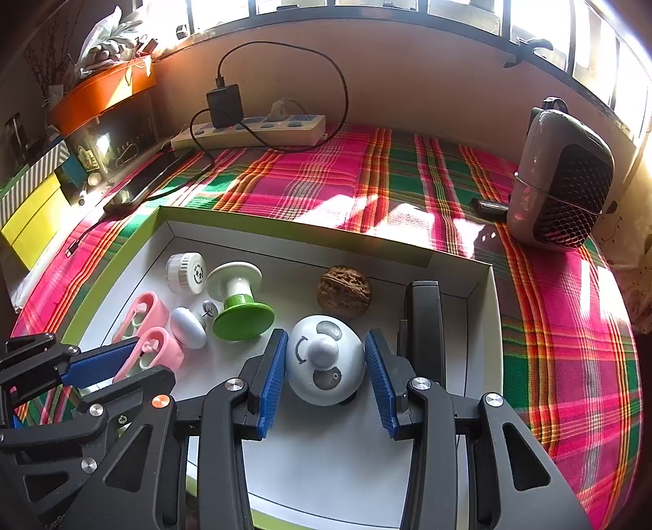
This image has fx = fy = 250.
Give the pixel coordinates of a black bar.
(423, 327)
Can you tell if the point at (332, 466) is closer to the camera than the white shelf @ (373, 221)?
no white shelf visible
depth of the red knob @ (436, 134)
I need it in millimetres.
not found
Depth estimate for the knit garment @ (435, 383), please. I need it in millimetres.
can't see any knit garment
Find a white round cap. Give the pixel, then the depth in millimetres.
(185, 273), 135 mm
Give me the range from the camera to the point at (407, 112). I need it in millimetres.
331
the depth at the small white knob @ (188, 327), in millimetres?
116
